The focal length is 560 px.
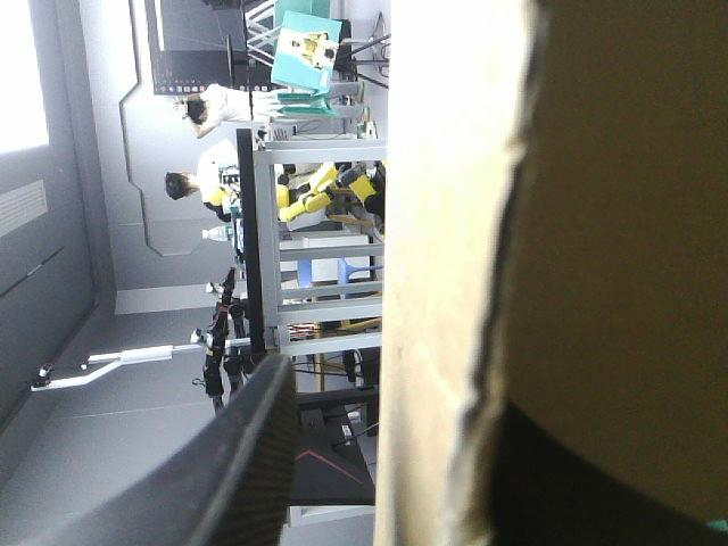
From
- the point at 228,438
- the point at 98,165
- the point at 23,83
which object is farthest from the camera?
the point at 98,165

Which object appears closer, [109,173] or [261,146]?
[261,146]

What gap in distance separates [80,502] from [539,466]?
370.7cm

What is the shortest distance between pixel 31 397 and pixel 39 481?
655mm

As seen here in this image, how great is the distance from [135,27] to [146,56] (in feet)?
0.65

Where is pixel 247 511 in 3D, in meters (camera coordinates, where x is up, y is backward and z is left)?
(-0.034, -0.072, 0.014)

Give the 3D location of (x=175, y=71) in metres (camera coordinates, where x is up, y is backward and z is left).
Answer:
(1.253, -4.075, 1.321)

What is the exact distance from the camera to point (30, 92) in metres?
3.81

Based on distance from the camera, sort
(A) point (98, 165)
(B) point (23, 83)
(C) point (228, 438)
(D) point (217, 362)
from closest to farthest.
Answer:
(C) point (228, 438) < (D) point (217, 362) < (B) point (23, 83) < (A) point (98, 165)

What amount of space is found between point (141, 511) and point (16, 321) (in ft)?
14.24

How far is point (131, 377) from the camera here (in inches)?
164.25

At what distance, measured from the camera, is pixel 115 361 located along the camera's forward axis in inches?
81.52

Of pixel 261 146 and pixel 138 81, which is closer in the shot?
pixel 261 146

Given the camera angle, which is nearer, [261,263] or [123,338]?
[261,263]

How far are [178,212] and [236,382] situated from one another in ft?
9.77

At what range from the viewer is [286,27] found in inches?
127.42

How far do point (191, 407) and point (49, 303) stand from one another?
1.32 m

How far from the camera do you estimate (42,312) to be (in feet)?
13.21

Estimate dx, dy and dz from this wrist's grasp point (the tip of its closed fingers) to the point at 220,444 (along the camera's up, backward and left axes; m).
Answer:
(0.003, 0.039, 0.022)

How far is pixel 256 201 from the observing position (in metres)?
1.82

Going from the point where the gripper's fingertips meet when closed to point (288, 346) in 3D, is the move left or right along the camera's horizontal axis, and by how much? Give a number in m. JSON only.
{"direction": "left", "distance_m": 0.252}

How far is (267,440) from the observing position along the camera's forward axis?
87mm

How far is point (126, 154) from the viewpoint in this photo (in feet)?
14.27

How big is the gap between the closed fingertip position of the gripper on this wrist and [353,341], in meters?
2.01

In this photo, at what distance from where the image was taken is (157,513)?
0.211 ft

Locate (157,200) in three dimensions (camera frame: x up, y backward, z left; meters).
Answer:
(0.351, -4.482, 1.601)

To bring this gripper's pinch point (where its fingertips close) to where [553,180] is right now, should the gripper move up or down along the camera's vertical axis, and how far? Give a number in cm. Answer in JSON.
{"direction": "up", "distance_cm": 4.1}
